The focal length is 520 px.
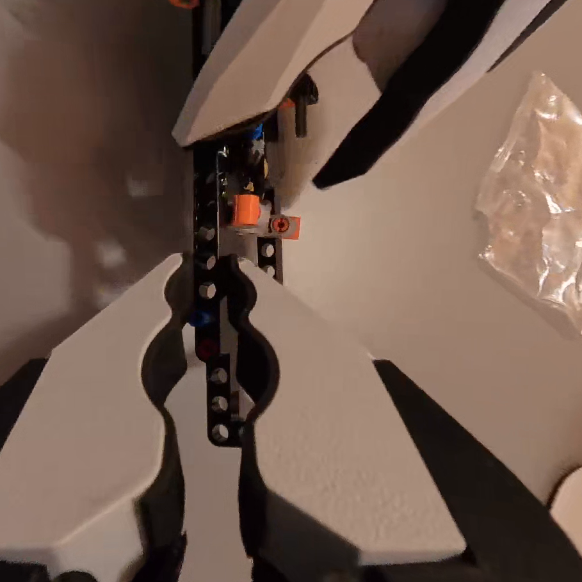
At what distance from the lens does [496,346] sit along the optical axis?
26.6cm

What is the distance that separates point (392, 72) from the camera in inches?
7.45

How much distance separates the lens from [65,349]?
0.296 feet

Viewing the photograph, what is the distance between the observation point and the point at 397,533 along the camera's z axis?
0.220ft

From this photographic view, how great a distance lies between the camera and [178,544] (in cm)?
18.0

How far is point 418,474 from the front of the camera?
0.249ft

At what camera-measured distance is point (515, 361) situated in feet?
0.889

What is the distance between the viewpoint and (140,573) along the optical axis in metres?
0.171
